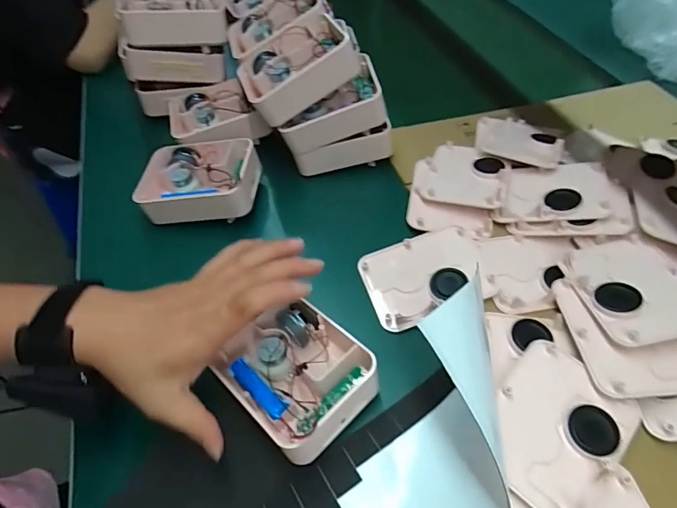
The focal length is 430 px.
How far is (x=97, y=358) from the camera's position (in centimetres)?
30.7

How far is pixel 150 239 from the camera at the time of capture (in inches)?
22.04

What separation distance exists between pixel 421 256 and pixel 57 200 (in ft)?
3.201

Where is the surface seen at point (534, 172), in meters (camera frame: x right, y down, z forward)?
(0.240, -0.099, 0.514)

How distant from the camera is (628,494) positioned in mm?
305

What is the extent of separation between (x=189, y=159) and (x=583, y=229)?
17.99 inches

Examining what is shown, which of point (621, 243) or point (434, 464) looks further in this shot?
point (621, 243)

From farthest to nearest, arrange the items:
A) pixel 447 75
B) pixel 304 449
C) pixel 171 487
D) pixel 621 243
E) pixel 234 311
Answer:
pixel 447 75 > pixel 621 243 > pixel 171 487 > pixel 304 449 > pixel 234 311

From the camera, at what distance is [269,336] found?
38.0 cm

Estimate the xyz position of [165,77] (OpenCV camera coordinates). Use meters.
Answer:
(-0.229, -0.236, 0.591)

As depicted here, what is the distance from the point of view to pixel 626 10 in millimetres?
729

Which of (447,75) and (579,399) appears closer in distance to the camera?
(579,399)

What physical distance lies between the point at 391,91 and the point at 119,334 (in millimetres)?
979

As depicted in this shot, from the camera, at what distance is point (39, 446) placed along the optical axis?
0.558 meters

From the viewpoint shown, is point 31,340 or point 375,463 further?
point 375,463

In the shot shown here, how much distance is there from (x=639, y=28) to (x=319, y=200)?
26.19 inches

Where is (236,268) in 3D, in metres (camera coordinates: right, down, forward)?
(-0.078, 0.011, 0.338)

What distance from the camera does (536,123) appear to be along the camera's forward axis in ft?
2.054

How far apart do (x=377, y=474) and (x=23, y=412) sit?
0.478 meters

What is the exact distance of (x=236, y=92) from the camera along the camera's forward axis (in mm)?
579

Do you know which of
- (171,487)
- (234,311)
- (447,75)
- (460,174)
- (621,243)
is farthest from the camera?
(447,75)

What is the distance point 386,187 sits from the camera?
0.545 meters

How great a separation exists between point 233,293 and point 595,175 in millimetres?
424
